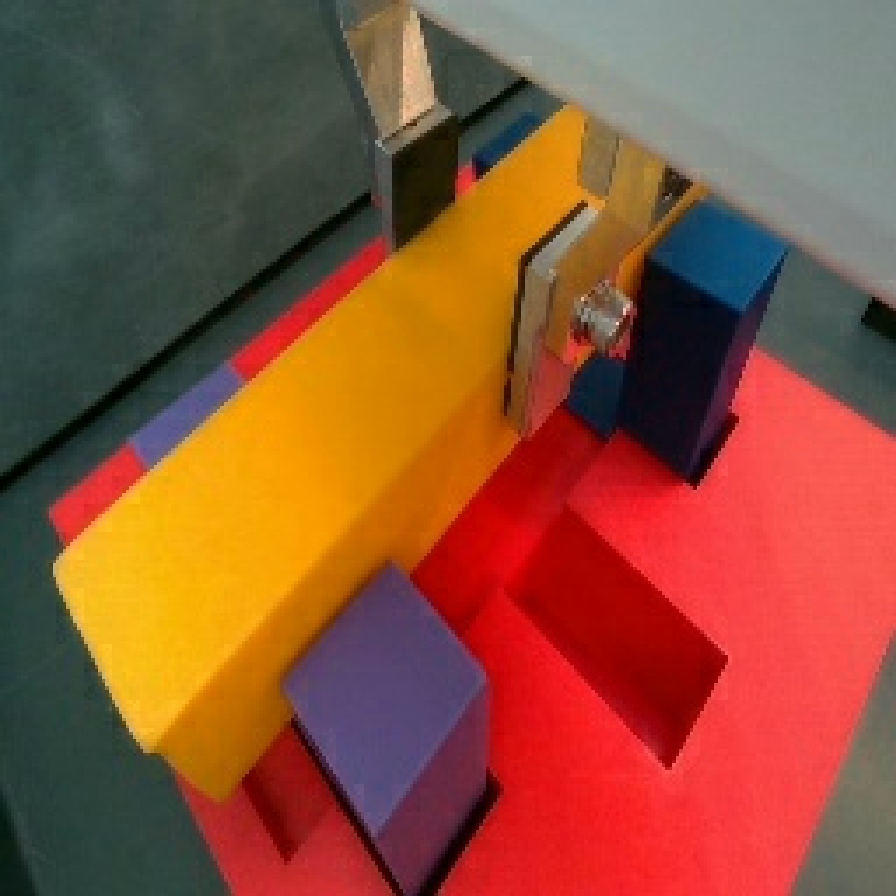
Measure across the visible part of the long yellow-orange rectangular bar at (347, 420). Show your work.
Physical size ≈ 5.3 cm
Opposite edges: (275, 360), (461, 514)
Size in pixels = √((461 - 275)² + (514 - 360)²) = 241 px
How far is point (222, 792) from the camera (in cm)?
11.1
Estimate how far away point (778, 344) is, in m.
0.293
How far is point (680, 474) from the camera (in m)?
0.192
